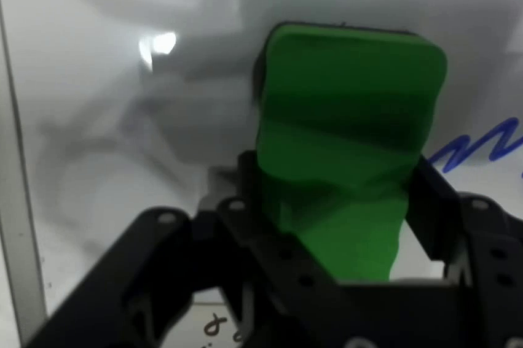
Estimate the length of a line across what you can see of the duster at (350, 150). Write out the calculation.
Physical size: about 5.4 cm
Edge pixels: (258, 124), (414, 168)
Size in the image = sqrt((414 - 258)^2 + (168 - 124)^2) = 162 px
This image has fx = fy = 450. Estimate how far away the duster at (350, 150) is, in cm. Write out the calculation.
Distance from the camera = focal length * physical size / size in the image = 450 * 5.4 / 162 = 15.0 cm
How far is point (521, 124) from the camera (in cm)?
16.6
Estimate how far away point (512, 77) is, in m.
0.158
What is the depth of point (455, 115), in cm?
16.3
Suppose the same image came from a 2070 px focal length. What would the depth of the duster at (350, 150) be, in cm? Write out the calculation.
Distance from the camera = focal length * physical size / size in the image = 2070 * 5.4 / 162 = 69.0 cm
